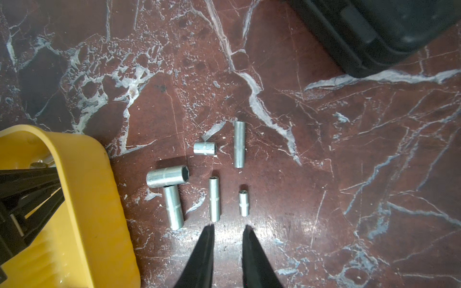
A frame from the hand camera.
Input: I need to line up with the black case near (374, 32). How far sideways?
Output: The arm's lateral step to align the jaws with the black case near (374, 32) is 3.8 inches to the right.
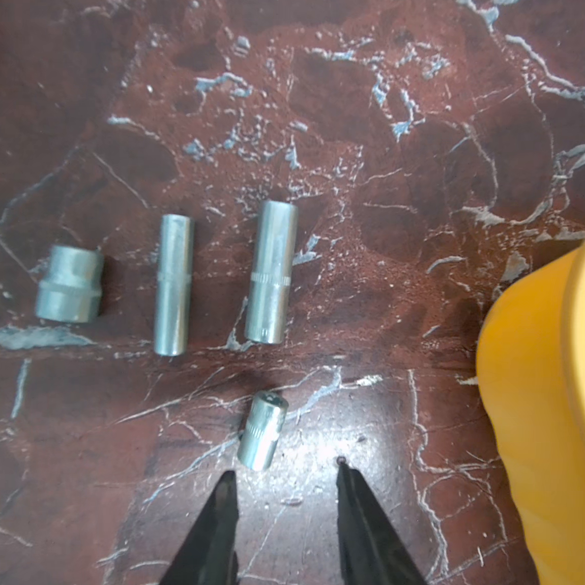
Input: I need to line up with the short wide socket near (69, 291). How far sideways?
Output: The arm's lateral step to align the jaws with the short wide socket near (69, 291) is 2.8 inches to the left.
